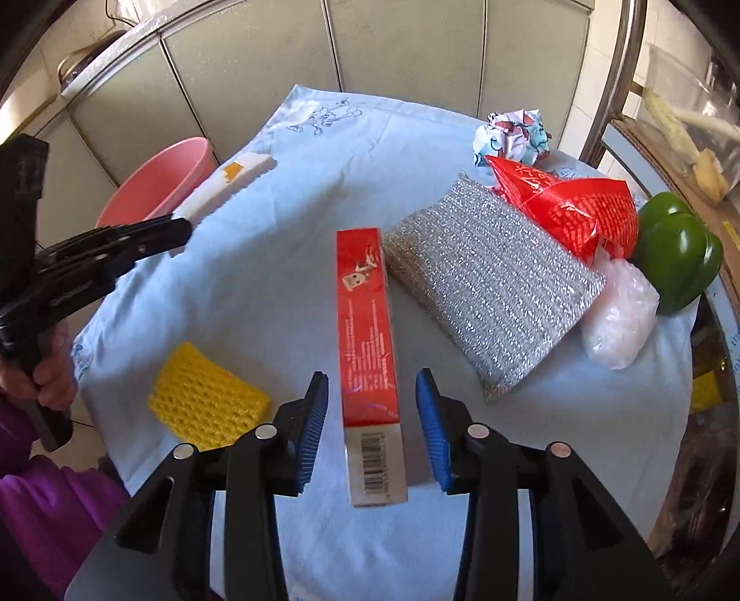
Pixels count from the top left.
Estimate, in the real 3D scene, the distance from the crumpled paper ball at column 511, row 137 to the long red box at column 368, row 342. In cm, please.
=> 19.5
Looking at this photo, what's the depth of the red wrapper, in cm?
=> 10.9
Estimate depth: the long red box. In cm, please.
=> 12.1
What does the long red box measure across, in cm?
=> 2.3
